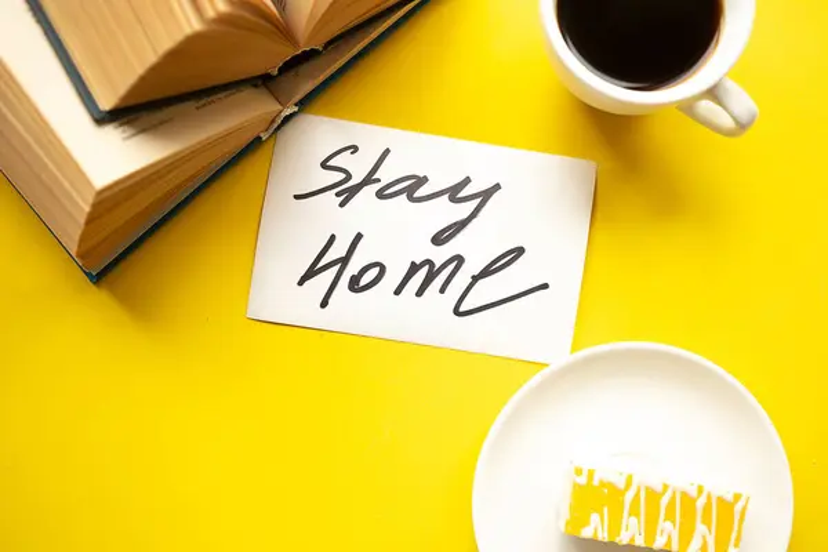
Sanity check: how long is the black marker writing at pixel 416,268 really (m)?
Approximately 0.113m.
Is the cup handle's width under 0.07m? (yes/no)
Yes.
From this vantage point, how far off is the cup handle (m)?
Approximately 0.591m.
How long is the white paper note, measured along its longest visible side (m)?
Approximately 0.149m.
